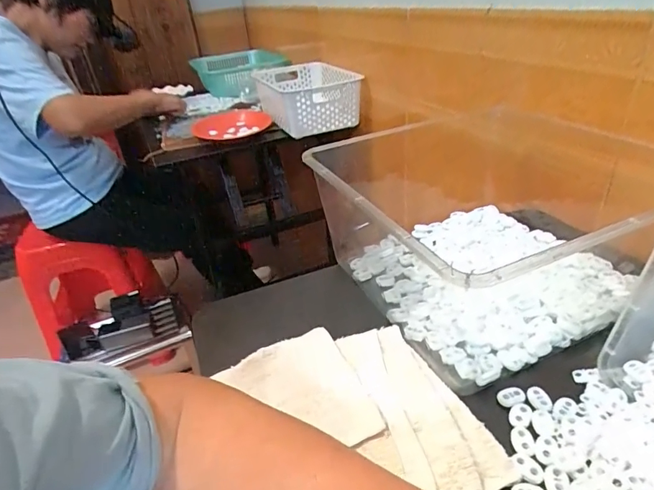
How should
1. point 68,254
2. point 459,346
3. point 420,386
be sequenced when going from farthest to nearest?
point 68,254, point 459,346, point 420,386

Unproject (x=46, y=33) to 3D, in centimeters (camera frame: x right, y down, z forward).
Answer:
(-64.6, -48.8, 98.4)

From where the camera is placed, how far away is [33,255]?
1.24 meters

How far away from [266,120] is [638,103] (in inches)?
31.36

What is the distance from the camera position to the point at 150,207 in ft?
4.33

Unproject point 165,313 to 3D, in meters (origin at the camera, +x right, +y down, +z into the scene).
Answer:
(-0.465, 0.196, 1.226)

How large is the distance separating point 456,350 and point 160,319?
40.64 inches

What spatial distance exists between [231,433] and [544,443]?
0.23 metres

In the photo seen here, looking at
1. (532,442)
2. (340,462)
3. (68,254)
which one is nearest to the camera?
(340,462)

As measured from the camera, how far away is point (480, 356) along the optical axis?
0.39 m

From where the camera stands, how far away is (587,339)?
1.271 ft

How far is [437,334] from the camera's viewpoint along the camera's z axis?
414 mm

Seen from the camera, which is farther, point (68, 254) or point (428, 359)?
point (68, 254)

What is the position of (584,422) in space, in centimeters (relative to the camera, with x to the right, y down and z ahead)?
(19.4, 13.4, 32.2)

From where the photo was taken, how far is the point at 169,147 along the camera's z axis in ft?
3.36

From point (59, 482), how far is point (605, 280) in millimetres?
496

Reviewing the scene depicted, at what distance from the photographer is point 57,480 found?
0.689 ft

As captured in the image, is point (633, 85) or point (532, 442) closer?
point (532, 442)

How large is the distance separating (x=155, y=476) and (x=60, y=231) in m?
1.15

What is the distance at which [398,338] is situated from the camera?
1.299 ft

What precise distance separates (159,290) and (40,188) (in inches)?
17.27

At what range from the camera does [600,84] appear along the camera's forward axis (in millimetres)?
513

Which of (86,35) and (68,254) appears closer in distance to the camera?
(86,35)
